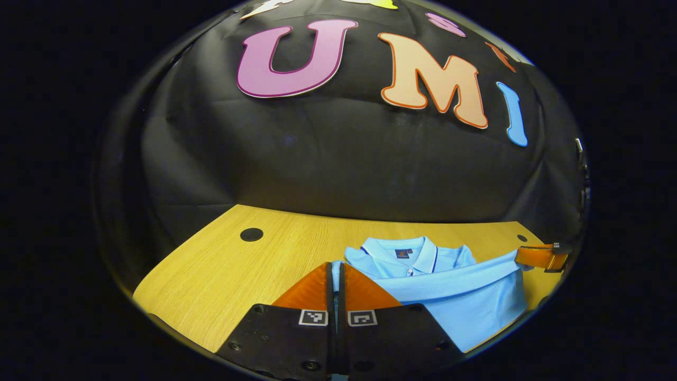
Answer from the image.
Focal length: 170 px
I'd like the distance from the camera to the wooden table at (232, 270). 21.3 cm
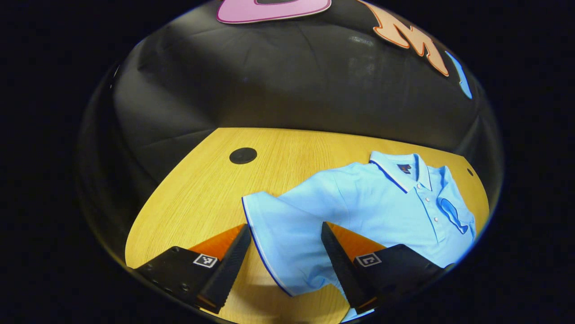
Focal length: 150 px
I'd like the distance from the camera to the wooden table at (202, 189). 17.3 cm
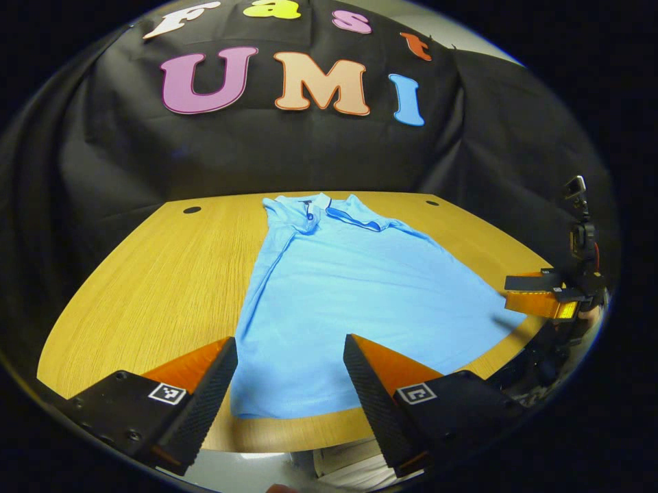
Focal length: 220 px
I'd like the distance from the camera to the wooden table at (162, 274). 27.1 cm
